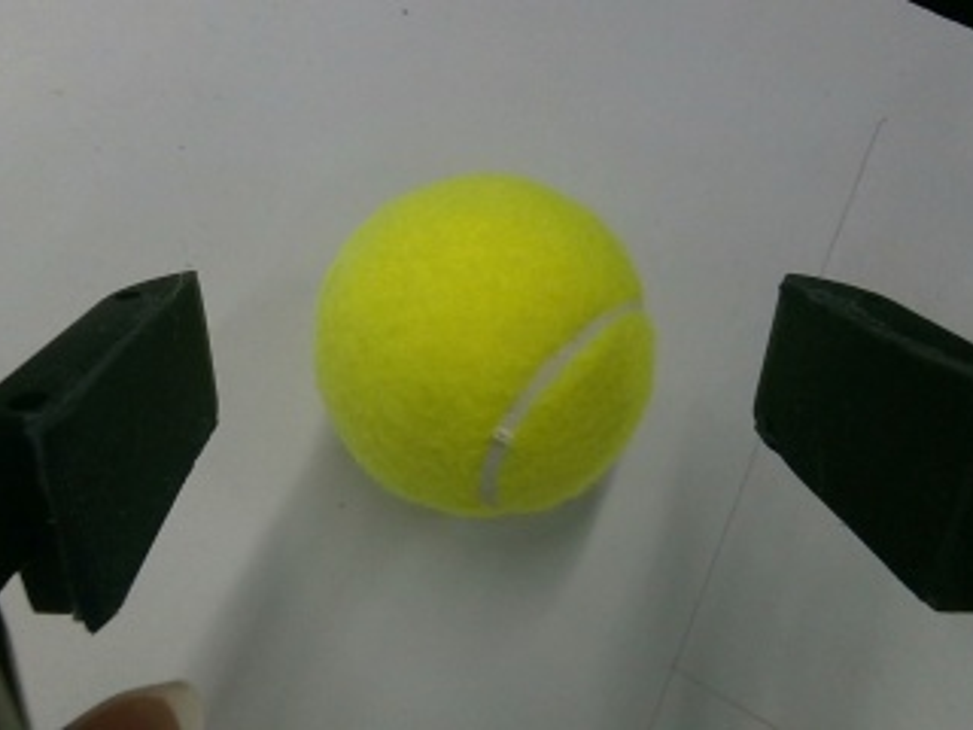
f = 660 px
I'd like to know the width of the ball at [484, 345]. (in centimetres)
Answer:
5.9
